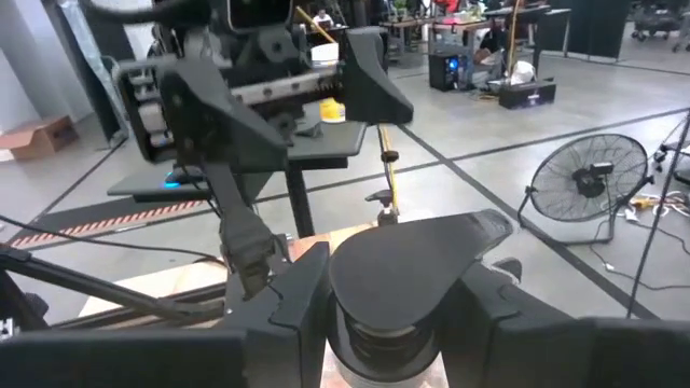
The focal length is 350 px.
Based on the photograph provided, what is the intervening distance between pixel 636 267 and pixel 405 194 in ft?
4.55

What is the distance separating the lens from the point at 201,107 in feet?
0.59

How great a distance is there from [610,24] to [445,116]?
2.87m

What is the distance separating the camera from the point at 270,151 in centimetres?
16.5

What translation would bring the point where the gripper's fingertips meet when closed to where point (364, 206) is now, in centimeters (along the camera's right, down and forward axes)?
(15.6, 5.6, 244.6)

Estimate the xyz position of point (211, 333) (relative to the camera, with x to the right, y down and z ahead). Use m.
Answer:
(-0.013, 0.014, 0.035)

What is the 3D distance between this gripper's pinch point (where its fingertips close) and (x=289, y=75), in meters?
0.17

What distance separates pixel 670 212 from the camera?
201.7cm

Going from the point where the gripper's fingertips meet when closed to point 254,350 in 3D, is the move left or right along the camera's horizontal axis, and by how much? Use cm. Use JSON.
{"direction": "left", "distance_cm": 2.0}

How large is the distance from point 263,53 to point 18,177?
5437 mm

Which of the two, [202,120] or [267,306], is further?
[202,120]

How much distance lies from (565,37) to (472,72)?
1.62m

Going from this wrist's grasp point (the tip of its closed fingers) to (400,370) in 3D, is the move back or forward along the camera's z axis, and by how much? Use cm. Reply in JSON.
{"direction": "back", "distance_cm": 3.3}

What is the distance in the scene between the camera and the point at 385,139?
49.15 inches

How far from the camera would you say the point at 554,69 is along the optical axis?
16.655 feet

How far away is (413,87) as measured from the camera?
5.31 m

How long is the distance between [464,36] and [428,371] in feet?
17.80

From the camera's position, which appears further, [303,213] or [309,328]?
[303,213]

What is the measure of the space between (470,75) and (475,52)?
1.307ft

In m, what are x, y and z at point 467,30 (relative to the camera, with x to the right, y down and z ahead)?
(1.676, -2.214, 4.647)

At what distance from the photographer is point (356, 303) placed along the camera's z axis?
66 mm

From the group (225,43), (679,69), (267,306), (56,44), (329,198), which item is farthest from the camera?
(56,44)

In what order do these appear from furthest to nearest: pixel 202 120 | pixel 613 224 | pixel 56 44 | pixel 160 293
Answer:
pixel 56 44
pixel 613 224
pixel 160 293
pixel 202 120

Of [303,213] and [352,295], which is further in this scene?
[303,213]

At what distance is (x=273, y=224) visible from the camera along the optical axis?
2.48 m

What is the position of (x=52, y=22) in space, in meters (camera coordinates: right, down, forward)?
(-3.693, -2.220, 4.421)

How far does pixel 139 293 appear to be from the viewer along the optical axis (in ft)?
1.91
